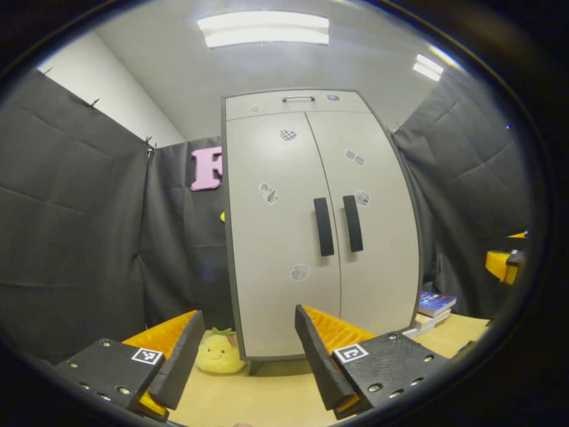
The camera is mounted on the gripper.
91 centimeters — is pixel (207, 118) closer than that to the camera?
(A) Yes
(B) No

B

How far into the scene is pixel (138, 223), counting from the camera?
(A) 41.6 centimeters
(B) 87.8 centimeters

B

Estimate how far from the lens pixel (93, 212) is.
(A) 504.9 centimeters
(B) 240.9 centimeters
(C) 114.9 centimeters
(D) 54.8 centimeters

D

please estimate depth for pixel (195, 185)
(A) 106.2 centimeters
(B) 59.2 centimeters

A

